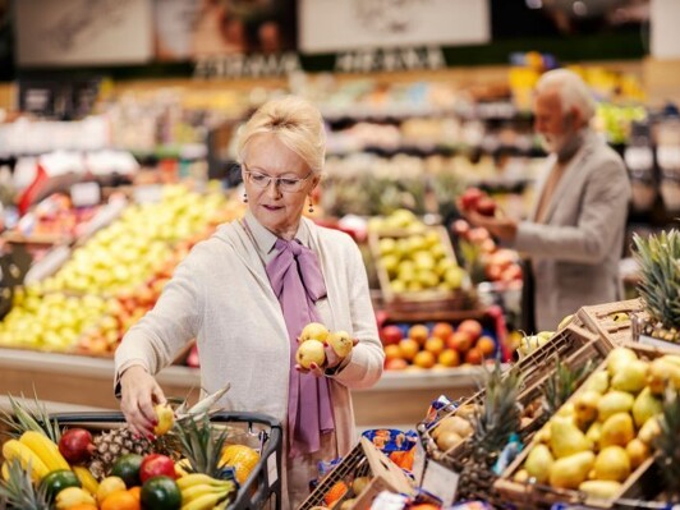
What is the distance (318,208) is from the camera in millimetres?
5776

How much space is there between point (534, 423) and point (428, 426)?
24 centimetres

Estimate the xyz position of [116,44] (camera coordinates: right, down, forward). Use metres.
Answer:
(-2.95, -2.79, 12.44)

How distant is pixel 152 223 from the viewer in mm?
5429

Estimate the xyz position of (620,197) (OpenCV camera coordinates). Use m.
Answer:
(1.24, -0.25, 4.12)

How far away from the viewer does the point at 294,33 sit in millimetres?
11704

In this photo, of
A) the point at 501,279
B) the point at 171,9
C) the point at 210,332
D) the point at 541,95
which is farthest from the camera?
the point at 171,9

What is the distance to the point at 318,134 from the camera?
8.29 ft

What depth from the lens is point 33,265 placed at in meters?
5.19

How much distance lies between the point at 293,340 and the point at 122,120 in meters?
7.56

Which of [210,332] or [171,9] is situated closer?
[210,332]

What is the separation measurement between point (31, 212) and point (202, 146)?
3.83 meters

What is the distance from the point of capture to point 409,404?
4.03 meters

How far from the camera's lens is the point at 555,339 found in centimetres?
218

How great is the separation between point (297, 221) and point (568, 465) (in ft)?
3.73

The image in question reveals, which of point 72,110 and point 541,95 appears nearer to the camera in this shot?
point 541,95

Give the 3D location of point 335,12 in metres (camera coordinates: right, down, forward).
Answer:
(-0.05, -2.97, 11.49)

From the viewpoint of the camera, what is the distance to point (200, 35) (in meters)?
12.2

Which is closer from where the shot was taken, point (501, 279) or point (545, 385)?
point (545, 385)

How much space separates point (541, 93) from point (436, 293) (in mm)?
1059

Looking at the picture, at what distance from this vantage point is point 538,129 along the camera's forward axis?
432 centimetres

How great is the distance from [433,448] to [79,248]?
3.82 m

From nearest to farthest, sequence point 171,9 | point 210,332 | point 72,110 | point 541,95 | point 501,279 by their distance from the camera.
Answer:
point 210,332 → point 541,95 → point 501,279 → point 72,110 → point 171,9
